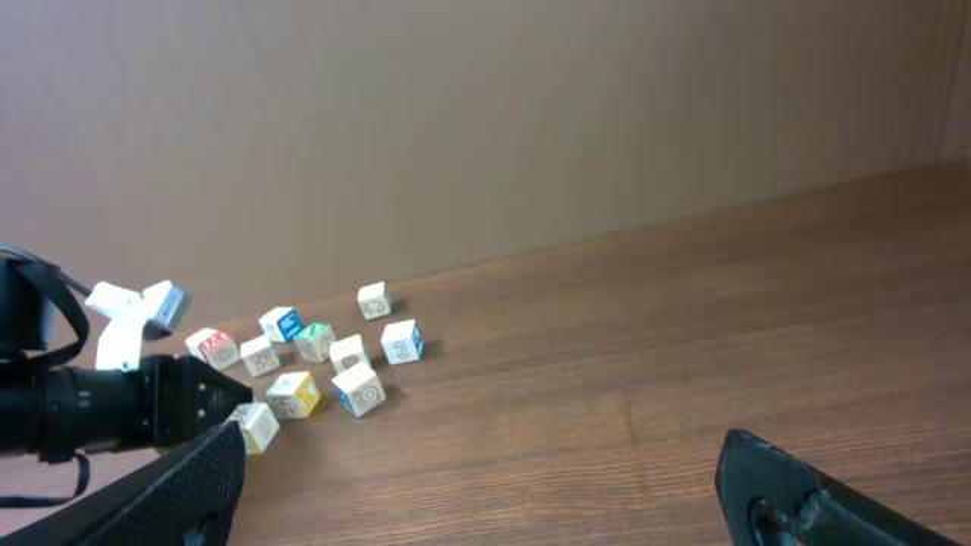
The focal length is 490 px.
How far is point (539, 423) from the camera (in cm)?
35.3
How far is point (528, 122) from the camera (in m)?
0.562
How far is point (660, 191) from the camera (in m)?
0.597
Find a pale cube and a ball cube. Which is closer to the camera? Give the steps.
Pale cube: at (254, 417), depth ≈ 39.6 cm
Ball cube: at (402, 342), depth ≈ 45.6 cm
Depths: 39.6 < 45.6
Answer: pale cube
